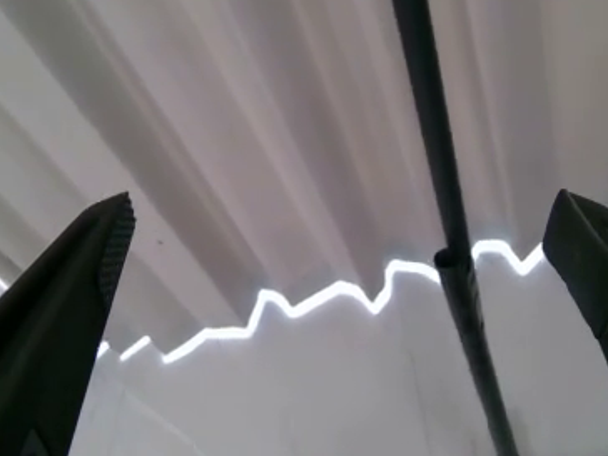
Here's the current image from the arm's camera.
what depth is pixel (378, 99) at Answer: Maybe 984 millimeters.
please estimate depth for pixel (318, 34) Answer: I'd say 900 millimeters.
How far away from the viewer does pixel (248, 396) sit? Answer: I'd say 1267 millimeters.
Depth reading at pixel (567, 353)? Answer: 1101 millimeters, roughly.
Depth estimate for pixel (368, 443), please. Answer: That's 1111 millimeters.
what is distance of pixel (303, 405) to the camera Answer: Maybe 1212 millimeters.
